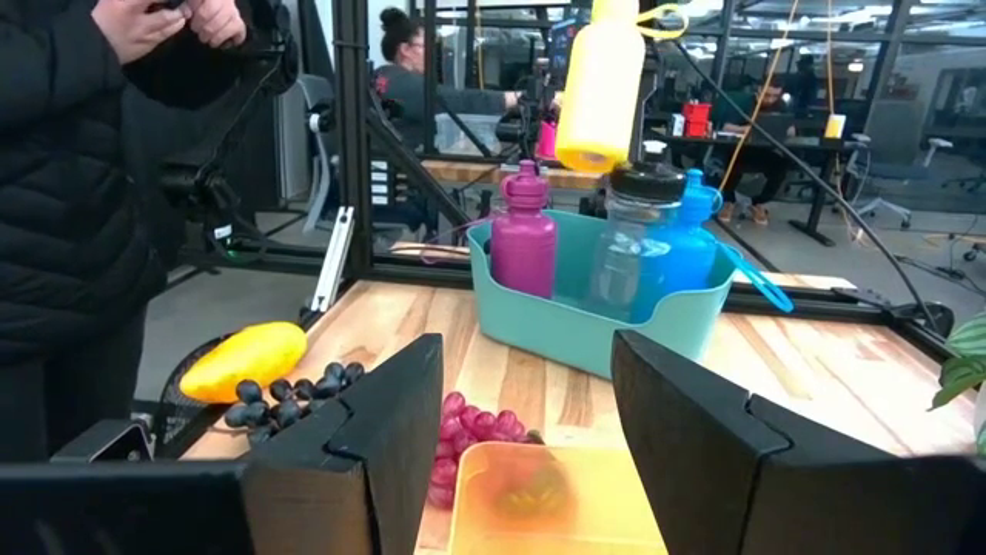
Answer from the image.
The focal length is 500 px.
The orange container at column 549, row 500 sits 25 centimetres from the gripper's fingertips.
The forward distance from the fingertips along the approach axis to the magenta bottle at column 526, row 230 is 41 centimetres.
